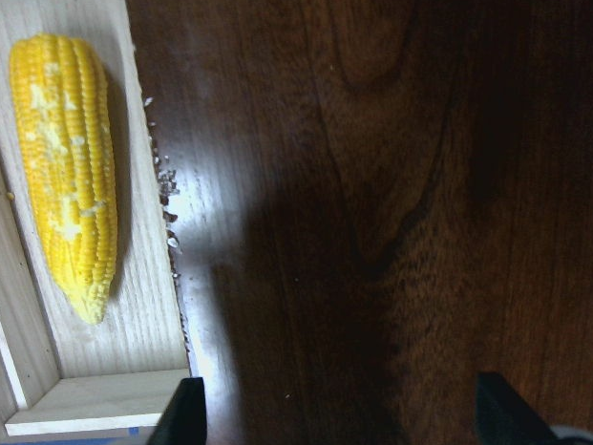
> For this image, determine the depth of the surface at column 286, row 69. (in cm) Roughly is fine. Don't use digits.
twenty centimetres
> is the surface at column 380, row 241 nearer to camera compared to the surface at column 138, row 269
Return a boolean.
true
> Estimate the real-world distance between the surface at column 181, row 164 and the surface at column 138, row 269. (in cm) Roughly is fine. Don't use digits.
thirteen centimetres
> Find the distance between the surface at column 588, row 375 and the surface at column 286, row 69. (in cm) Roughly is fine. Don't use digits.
twenty-two centimetres
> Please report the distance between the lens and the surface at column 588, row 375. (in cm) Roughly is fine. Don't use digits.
twenty-three centimetres
